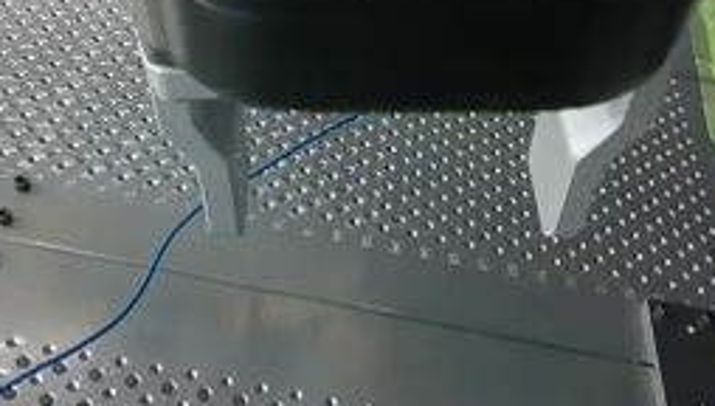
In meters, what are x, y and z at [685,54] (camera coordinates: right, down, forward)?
(0.302, -0.137, 0.801)

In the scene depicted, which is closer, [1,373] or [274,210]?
[1,373]

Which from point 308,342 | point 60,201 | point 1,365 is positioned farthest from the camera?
point 60,201

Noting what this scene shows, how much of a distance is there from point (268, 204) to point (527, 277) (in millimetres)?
180

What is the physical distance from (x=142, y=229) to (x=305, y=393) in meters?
0.15

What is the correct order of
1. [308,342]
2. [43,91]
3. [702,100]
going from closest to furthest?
1. [308,342]
2. [43,91]
3. [702,100]

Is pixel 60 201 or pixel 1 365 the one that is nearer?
pixel 1 365

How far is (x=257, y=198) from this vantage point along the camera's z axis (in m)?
0.58

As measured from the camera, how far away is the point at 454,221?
1.960 feet

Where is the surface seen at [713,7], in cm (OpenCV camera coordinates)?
(35.7, -19.7, 87.2)

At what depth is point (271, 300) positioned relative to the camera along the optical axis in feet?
1.71

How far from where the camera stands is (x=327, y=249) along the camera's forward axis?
559 millimetres

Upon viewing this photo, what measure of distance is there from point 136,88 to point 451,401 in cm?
32.5

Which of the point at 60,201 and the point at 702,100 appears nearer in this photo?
the point at 60,201

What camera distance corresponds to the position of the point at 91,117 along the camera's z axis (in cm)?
60.2

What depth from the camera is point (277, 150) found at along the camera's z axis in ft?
2.01

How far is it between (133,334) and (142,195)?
0.11 meters

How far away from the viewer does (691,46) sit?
81.0 centimetres

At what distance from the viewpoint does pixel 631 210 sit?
2.096 feet

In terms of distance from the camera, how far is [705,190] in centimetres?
67.0

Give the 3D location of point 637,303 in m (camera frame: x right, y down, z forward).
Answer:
(0.185, 0.066, 0.577)

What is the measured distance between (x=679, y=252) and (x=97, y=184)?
40.7cm

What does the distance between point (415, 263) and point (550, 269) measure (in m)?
0.09
